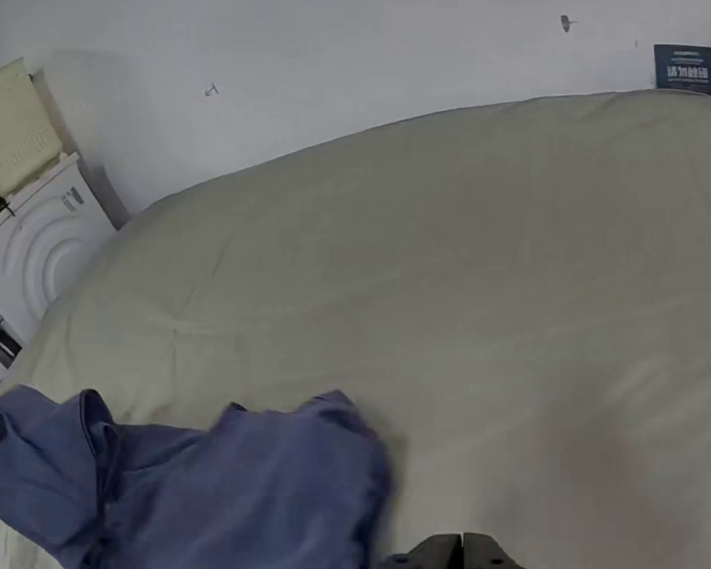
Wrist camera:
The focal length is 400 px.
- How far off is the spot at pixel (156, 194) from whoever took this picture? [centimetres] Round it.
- roughly 141 cm
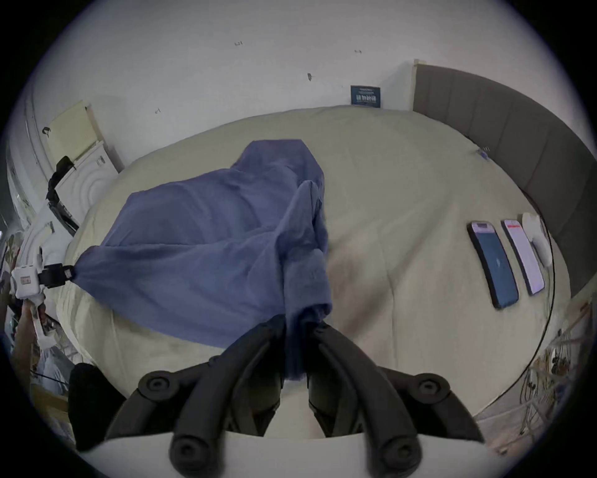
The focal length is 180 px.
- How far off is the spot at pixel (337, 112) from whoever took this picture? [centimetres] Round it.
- roughly 61 cm
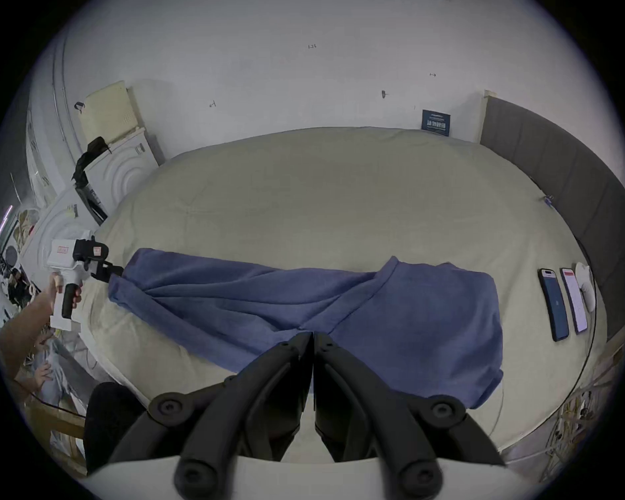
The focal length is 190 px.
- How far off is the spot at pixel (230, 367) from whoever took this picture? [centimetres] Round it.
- roughly 17 cm
